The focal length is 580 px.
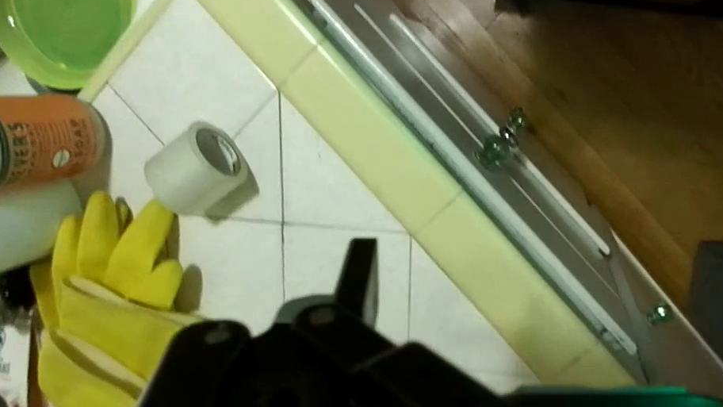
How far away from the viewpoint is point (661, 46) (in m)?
1.183

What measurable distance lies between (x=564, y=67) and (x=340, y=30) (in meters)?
0.880

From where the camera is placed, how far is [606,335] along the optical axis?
463 millimetres

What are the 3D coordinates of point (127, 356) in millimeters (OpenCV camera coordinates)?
(-200, 132, 527)

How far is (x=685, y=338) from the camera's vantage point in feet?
2.590

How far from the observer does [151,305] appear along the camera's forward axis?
496mm

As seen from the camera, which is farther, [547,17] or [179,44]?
[547,17]

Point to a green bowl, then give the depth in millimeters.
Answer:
[70, 3], 649 millimeters

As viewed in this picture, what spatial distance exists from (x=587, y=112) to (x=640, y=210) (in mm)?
253

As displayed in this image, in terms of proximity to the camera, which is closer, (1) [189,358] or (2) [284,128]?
(1) [189,358]

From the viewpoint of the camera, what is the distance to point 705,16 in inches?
43.68

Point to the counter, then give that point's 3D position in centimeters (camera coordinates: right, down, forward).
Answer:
[338, 185], at (-1.7, -1.5, 46.8)

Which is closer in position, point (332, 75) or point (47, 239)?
point (332, 75)

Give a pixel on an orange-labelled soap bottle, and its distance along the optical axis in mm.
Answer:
[41, 138], 453 mm

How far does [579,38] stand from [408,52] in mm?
684

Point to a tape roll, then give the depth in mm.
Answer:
(196, 166), 441 mm

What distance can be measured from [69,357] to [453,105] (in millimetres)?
462

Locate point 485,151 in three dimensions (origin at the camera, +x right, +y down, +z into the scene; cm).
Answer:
(12.5, -5.3, 57.6)

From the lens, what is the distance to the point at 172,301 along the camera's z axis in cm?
53.3

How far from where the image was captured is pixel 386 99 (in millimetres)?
450

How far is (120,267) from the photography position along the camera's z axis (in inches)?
19.71
